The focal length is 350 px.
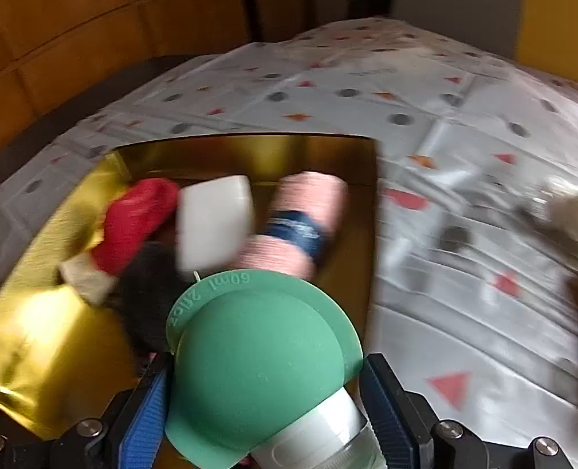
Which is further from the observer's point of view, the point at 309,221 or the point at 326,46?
the point at 326,46

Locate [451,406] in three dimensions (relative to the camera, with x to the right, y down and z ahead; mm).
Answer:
(99, 100, 176)

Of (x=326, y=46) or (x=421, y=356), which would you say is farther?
(x=326, y=46)

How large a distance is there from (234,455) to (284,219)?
0.164 m

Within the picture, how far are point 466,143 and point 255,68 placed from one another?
393 mm

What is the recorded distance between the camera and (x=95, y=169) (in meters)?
0.319

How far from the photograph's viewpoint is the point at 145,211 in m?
0.300

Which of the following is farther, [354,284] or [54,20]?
[54,20]

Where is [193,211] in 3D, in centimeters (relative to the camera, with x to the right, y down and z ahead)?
(-7.8, -2.0, 28.2)

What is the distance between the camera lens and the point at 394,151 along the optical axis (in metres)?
0.350

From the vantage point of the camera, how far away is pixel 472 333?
207 millimetres

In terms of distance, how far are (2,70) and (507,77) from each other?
1059 mm

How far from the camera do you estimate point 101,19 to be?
0.724m

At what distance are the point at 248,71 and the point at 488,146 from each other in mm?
419

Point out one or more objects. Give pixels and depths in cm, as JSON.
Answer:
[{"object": "patterned tablecloth", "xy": [472, 187], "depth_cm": 30.7}, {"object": "green silicone bulb", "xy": [254, 370], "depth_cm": 9.2}, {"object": "gold tray", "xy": [42, 324], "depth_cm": 24.8}]

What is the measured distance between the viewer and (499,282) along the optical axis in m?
0.231

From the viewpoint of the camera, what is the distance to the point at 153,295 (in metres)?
0.216

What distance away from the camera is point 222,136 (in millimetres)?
314
